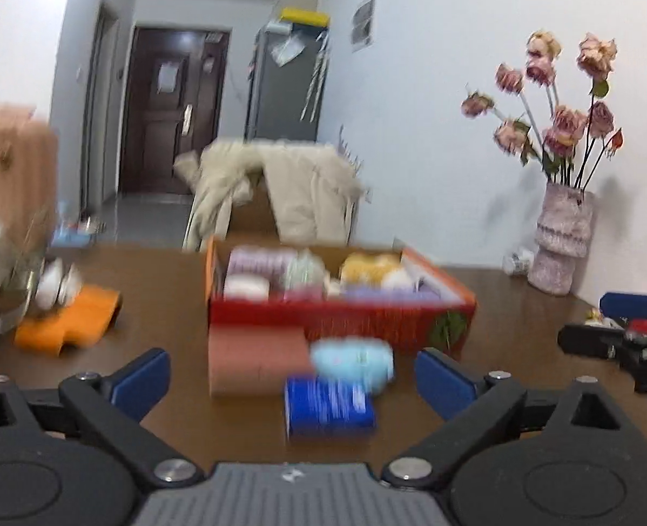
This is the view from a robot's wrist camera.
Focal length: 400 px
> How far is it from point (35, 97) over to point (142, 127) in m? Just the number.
2.27
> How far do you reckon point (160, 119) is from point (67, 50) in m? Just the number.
2.12
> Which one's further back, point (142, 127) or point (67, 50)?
point (142, 127)
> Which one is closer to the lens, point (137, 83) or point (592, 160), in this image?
point (592, 160)
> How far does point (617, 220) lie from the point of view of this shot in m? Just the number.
0.71
